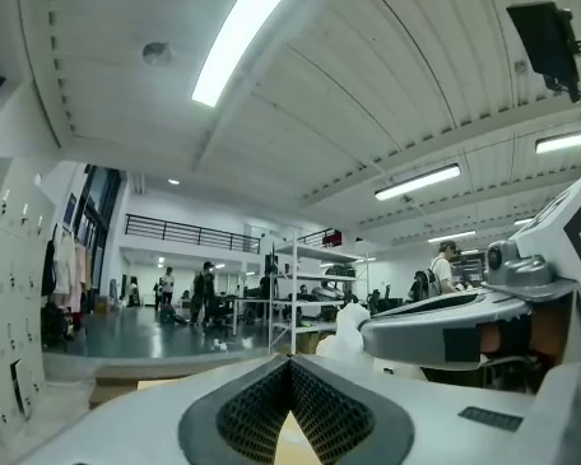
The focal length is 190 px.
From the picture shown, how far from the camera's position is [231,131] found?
80.18 inches

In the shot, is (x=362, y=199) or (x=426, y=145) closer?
(x=426, y=145)

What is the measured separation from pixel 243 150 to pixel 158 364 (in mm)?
2828

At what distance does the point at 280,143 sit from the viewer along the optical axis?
223.8 cm

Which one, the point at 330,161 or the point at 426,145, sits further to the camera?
the point at 330,161

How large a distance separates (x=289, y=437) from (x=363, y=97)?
2303 mm

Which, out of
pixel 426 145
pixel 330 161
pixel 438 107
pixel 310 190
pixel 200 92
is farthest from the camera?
pixel 310 190

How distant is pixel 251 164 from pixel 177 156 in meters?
0.999

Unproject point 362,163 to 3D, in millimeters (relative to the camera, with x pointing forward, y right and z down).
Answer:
(2540, 976, -955)

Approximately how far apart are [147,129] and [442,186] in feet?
14.027

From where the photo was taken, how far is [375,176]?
8.241ft

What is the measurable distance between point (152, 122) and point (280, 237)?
4272mm

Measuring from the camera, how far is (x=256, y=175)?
2.866 meters

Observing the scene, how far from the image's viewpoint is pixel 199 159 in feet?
7.809

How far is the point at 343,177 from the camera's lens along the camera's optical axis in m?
2.884

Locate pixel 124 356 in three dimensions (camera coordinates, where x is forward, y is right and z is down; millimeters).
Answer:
(1578, -2030, 1428)

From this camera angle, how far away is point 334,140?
7.138ft

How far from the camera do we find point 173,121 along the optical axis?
1777mm

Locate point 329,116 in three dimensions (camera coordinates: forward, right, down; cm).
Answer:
(185.4, 39.5, -119.3)

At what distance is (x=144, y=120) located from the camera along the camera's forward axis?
1672 millimetres

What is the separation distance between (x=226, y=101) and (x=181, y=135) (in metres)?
0.756

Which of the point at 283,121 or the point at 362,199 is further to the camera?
the point at 362,199

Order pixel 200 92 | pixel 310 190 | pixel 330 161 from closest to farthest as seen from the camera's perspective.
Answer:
pixel 200 92 < pixel 330 161 < pixel 310 190
